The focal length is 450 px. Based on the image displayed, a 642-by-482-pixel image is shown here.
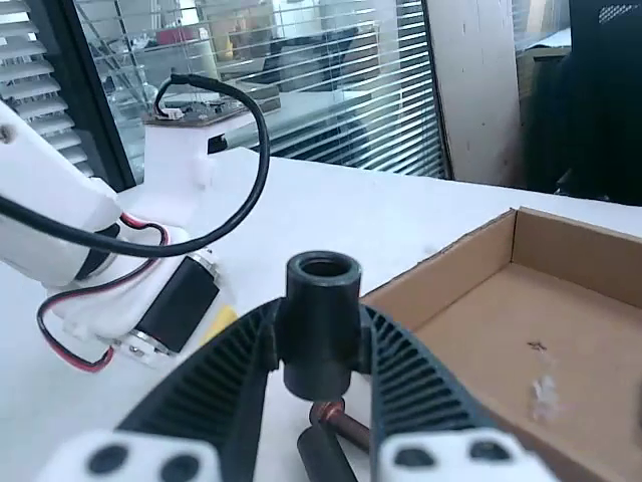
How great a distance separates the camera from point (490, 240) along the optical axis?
12.10 inches

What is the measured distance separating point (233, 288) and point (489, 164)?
3.967ft

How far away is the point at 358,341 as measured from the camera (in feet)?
0.381

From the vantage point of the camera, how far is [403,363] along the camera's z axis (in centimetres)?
9.7

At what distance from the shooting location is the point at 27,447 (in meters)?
0.228

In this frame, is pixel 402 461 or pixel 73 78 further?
pixel 73 78

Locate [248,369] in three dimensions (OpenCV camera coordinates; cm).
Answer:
(-1.7, 2.7, 9.7)

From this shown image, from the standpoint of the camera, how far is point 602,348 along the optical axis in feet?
0.771

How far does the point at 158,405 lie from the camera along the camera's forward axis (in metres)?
0.085

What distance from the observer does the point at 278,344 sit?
0.384 ft

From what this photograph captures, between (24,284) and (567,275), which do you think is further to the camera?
(24,284)

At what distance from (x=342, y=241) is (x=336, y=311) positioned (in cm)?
26.3

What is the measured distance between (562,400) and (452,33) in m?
1.040

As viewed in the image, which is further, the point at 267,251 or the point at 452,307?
the point at 267,251

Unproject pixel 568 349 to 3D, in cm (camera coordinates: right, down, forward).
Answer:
(12.5, 5.7, 23.7)

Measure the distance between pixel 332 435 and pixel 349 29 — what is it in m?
1.002

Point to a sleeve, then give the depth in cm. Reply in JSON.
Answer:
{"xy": [323, 320], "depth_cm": 11.0}

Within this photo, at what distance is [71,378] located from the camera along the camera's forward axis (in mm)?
271
